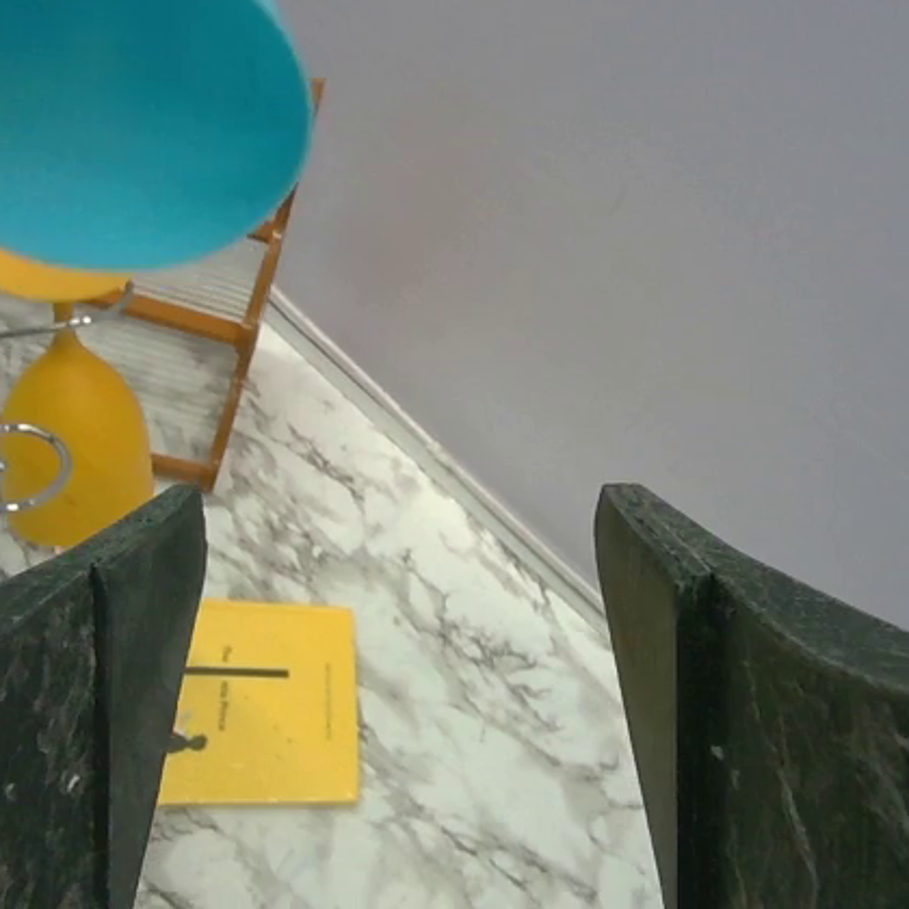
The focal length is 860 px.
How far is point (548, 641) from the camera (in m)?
0.753
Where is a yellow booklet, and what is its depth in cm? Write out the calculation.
Pixel: (267, 734)
Edges: (259, 604), (259, 801)
Size in the image = 801 - 604 = 197 px
True size ~ 14.2 cm
Depth = focal length * true size / size in the image = 860 * 14.2 / 197 = 62.0 cm
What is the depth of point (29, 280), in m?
0.389
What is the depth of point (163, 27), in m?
0.173
